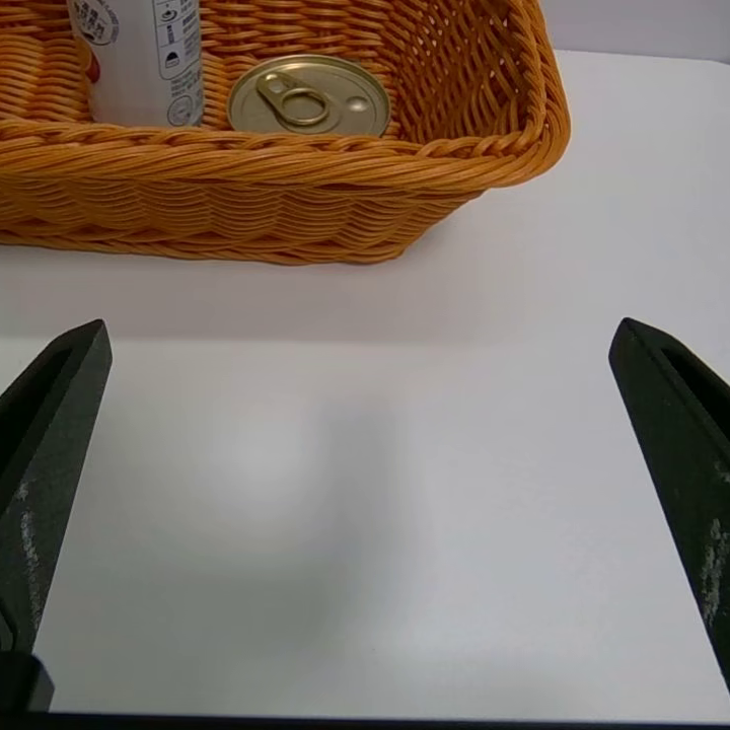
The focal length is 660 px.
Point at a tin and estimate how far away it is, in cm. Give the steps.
Position in the image: (307, 94)
Endpoints: (230, 93), (387, 96)
Size in the image = sqrt((387 - 230)**2 + (96 - 93)**2) = 157 px
Actual size ~ 6.6 cm
Depth = focal length * actual size / size in the image = 660 * 6.6 / 157 = 27.7 cm
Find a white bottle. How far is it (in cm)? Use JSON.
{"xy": [140, 33], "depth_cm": 24.4}
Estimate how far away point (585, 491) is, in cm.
25.4
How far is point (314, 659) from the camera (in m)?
0.213
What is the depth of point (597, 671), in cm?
21.9
